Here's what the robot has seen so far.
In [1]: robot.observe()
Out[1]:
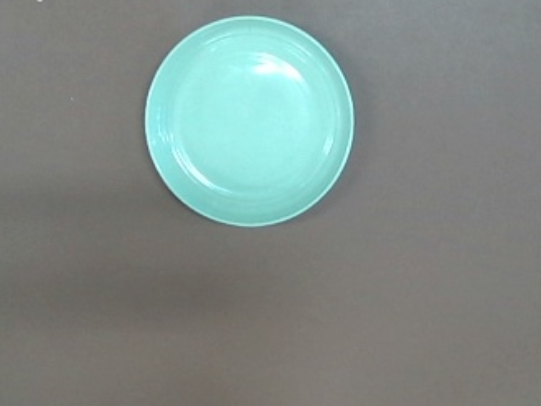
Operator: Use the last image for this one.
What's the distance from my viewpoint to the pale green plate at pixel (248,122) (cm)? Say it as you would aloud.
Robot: sixty-three centimetres
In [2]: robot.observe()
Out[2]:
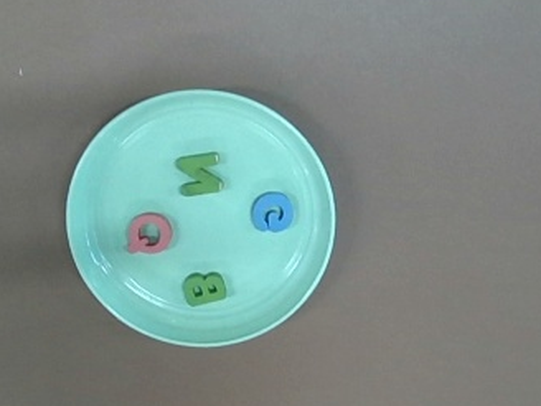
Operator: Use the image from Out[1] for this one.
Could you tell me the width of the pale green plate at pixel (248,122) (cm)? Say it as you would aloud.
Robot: twenty centimetres
